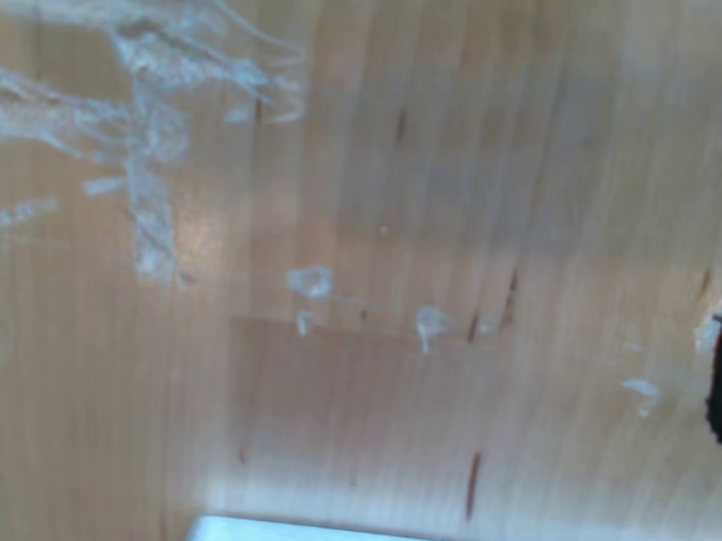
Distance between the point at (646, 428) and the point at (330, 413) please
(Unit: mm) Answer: 53 mm
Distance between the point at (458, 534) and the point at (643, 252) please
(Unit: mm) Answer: 65 mm
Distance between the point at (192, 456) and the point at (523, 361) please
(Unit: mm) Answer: 62 mm
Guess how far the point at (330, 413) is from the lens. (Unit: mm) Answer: 132 mm
